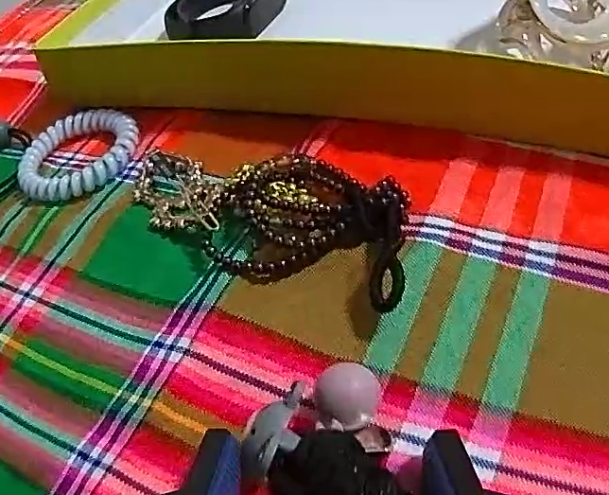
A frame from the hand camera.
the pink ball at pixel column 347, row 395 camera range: 4.9 in
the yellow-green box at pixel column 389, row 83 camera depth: 7.4 in
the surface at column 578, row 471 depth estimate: 4.4 in
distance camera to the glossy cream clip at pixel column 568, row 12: 7.2 in
